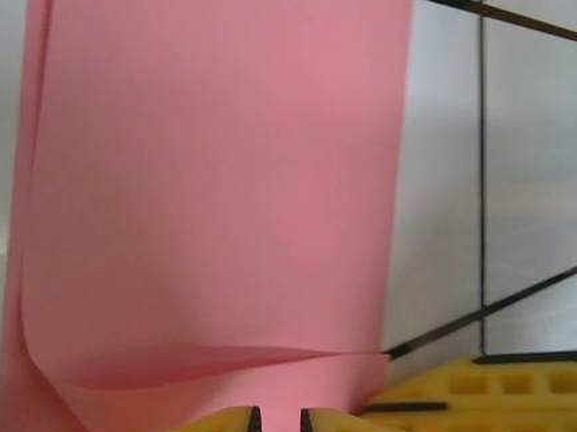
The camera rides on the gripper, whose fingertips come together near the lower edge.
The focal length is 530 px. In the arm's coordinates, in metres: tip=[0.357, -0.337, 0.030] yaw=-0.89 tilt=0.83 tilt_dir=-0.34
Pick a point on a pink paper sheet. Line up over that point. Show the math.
Pink paper sheet: at (218, 54)
Where the gripper would land: (211, 399)
Error right in the picture ≈ 0.001 m
Error up in the picture ≈ 0.070 m
Picture right, in the arm's axes = (cos(yaw), sin(yaw)) = (cos(-0.89), sin(-0.89)) = (0.629, -0.777)
Picture up, in the arm's axes = (-sin(yaw), cos(yaw)) = (0.777, 0.629)
Move = error right * picture right + error up * picture up = 0.001 * (0.629, -0.777) + 0.070 * (0.777, 0.629) = (0.055, 0.043) m
New position = tip + move = (0.357, -0.337) + (0.055, 0.043) = (0.412, -0.294) m
Distance to move = sqrt(0.055^2 + 0.043^2) = 0.070 m
Lined up already (within 0.02 m)? 0.070 >= 0.02, so no
